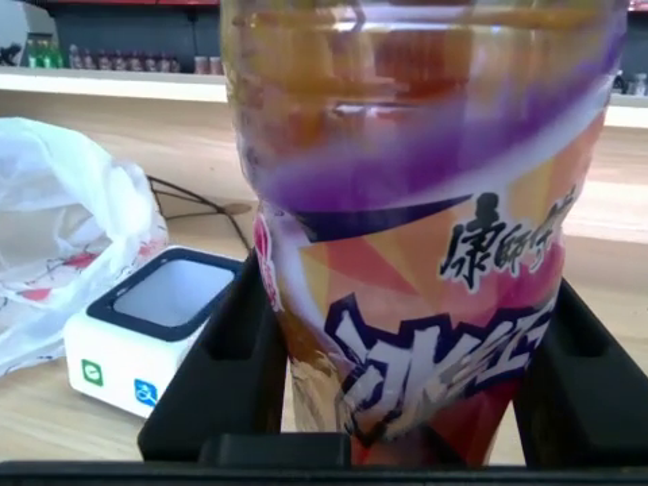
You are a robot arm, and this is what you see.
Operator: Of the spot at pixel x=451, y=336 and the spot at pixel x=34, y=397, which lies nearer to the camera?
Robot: spot at pixel x=451, y=336
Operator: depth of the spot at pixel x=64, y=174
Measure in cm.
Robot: 49.5
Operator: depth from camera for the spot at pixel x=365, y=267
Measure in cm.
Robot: 6.7
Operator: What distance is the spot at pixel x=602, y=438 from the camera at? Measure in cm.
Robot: 6.1
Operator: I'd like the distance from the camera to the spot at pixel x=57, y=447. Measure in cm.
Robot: 28.4
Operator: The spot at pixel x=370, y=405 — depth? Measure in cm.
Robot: 8.1
